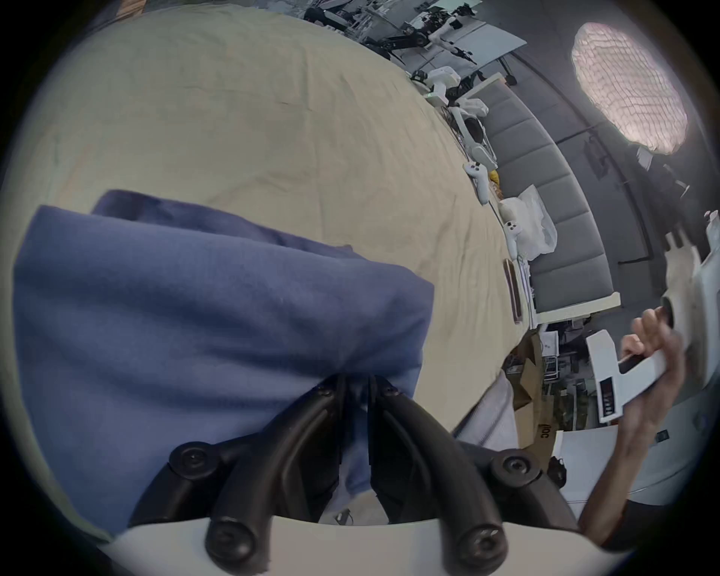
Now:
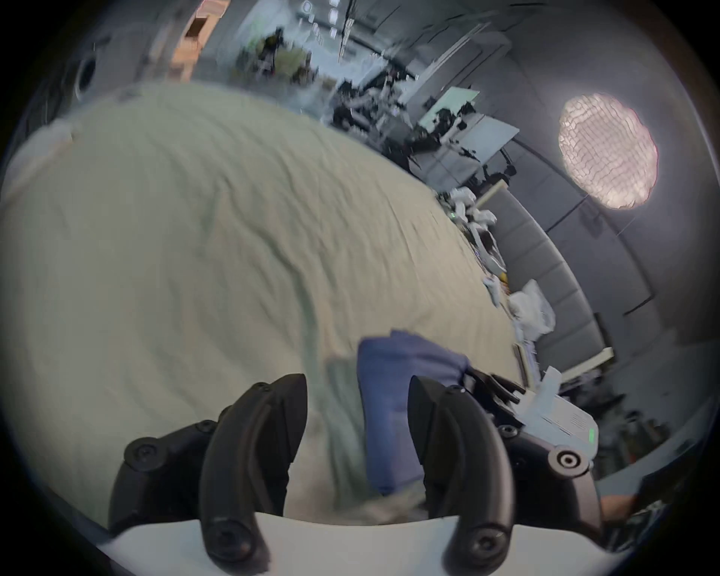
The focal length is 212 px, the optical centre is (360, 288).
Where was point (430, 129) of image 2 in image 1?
[418, 27]
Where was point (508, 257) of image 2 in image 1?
[501, 155]
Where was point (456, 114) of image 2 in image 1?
[450, 13]
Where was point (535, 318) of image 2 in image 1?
[533, 232]
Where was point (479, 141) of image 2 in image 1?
[477, 46]
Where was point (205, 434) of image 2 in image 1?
on the gripper
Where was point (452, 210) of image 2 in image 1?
[430, 91]
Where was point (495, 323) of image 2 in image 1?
[478, 222]
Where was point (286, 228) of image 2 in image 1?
out of view
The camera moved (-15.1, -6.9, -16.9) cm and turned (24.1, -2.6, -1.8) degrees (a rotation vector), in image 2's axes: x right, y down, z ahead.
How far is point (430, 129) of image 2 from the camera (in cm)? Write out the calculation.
In image 1: (418, 27)
Lens distortion: too large to triangulate
Estimated depth: about 223.1 cm
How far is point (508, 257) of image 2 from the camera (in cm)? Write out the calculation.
In image 1: (501, 155)
Lens distortion: too large to triangulate
Estimated depth: about 98.9 cm
